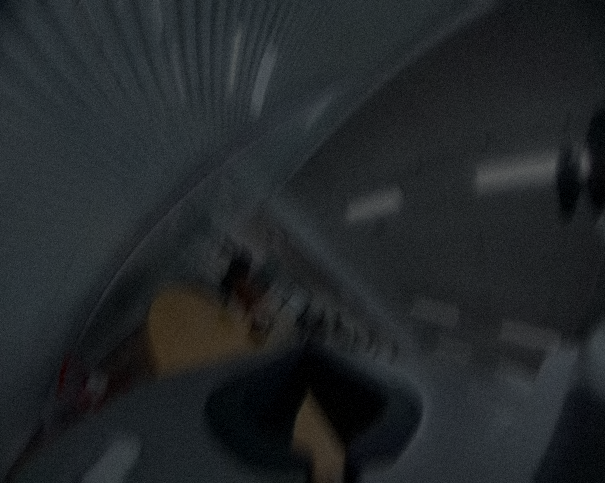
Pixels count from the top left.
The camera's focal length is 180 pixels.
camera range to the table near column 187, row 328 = 0.47 m
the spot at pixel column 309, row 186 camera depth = 4.10 m
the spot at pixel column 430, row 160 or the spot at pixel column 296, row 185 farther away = The spot at pixel column 296, row 185
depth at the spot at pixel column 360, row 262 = 4.80 m
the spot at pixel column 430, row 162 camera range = 2.34 m
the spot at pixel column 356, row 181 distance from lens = 3.50 m
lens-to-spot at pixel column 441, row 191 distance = 2.51 m
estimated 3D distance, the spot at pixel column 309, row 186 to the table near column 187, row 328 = 3.99 m
